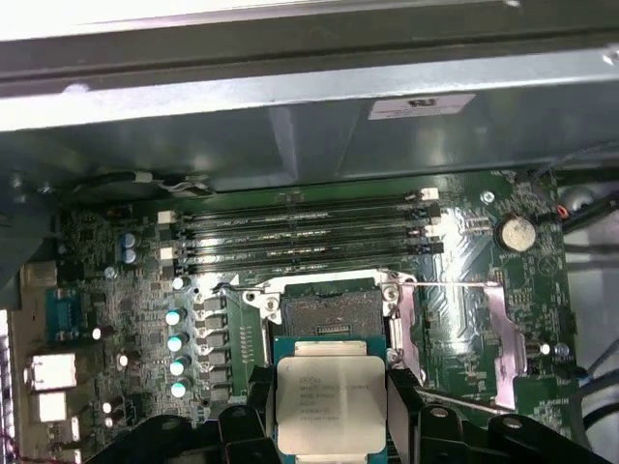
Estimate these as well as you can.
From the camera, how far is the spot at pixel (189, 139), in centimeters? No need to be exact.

14 cm

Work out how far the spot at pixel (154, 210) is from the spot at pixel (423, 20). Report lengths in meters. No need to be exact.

0.19 m

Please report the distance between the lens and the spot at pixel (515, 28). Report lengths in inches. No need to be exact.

3 in

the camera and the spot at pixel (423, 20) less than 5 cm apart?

no

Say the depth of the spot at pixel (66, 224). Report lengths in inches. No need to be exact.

9 in

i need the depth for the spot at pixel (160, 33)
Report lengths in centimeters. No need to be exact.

8 cm

